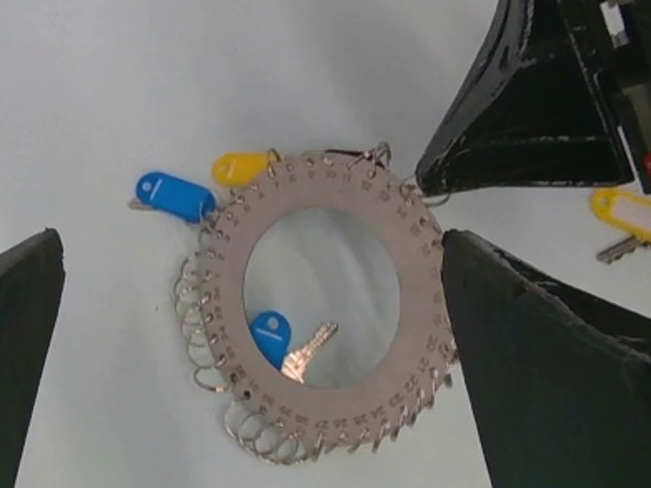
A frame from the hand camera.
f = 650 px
<question>If the yellow key at 626,210 is struck on the side facing toward the blue key tag at 272,330, which way does it get knocked from the camera's view, right or left?</question>
<answer>right</answer>
<question>Which horizontal direction in the camera image points from the yellow key at 626,210 toward the blue key tag at 272,330: left or right?</question>
<answer>left</answer>
<question>If you slide a card upward over the picture from the bottom, which of the blue key tag at 272,330 or the yellow key at 626,210 disappears later?</question>
<answer>the yellow key</answer>
